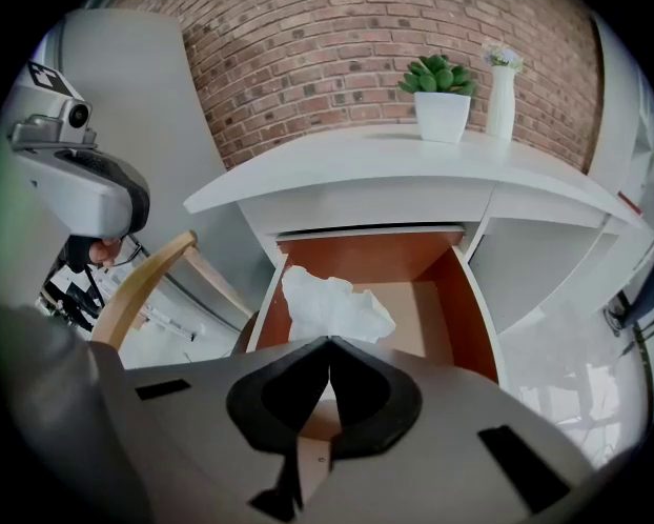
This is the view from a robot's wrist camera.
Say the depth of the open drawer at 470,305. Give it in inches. 6.6 in.
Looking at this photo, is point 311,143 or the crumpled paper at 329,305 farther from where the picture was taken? Point 311,143.
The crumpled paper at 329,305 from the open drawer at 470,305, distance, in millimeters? 197 mm.
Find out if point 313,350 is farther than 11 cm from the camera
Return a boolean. False
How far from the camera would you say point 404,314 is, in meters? 0.262 m.
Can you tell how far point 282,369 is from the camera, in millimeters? 62 mm.
